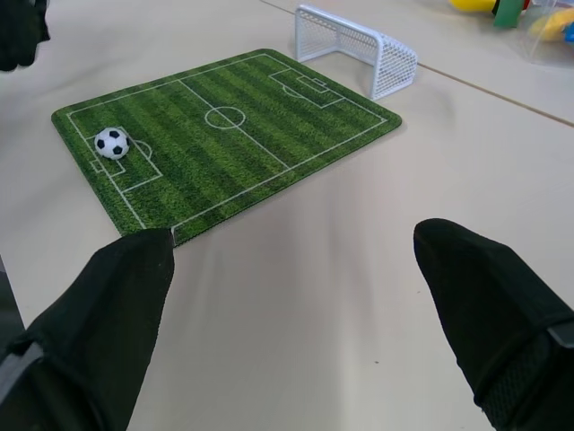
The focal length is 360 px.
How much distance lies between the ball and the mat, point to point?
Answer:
Approx. 3.2 in
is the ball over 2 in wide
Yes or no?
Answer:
No
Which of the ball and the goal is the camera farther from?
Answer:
The goal
